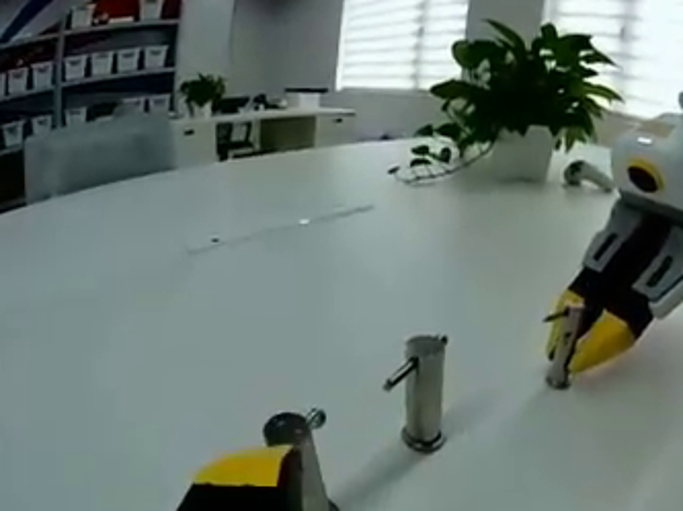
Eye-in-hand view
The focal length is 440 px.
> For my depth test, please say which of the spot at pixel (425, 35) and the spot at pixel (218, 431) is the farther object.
spot at pixel (425, 35)
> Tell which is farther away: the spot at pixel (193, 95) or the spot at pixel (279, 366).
spot at pixel (193, 95)
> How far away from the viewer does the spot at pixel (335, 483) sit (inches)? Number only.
8.0
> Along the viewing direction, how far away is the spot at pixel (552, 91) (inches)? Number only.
29.8
